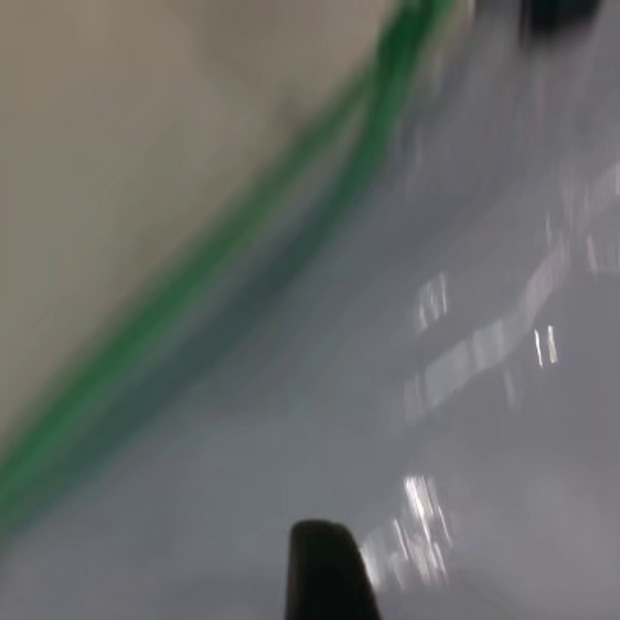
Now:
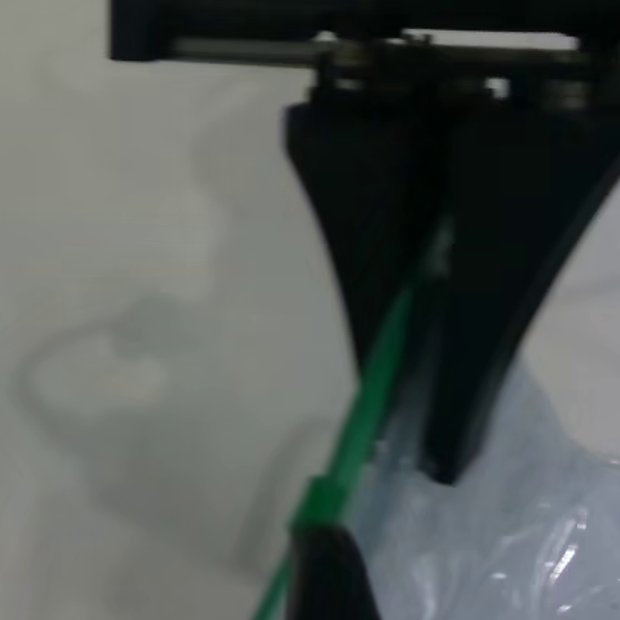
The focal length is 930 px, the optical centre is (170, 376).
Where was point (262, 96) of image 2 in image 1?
out of view
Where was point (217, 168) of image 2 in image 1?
out of view
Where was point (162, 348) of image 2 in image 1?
[292, 36]
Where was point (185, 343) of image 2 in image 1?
[315, 32]
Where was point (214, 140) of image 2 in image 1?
out of view
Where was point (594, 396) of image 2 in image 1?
out of view
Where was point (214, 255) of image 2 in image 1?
out of view
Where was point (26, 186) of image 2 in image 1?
out of view
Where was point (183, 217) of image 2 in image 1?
out of view
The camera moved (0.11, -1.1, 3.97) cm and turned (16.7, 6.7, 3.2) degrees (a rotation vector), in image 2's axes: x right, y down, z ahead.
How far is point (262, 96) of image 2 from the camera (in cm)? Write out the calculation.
Match in image 1: out of view, so can't triangulate
Estimated depth ≈ 37.9 cm
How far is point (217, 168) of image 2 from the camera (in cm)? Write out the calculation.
Match in image 1: out of view, so can't triangulate
Estimated depth ≈ 36.0 cm
